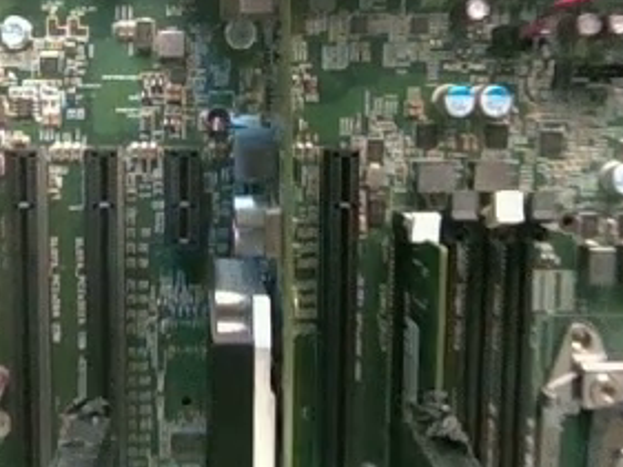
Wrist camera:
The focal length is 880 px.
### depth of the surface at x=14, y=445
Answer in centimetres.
23.3

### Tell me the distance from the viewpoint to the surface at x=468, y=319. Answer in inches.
9.5

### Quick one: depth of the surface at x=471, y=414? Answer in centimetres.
24.6

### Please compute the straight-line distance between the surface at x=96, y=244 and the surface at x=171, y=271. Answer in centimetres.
2.1

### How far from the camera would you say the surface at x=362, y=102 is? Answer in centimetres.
23.2

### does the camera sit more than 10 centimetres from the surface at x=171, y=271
yes

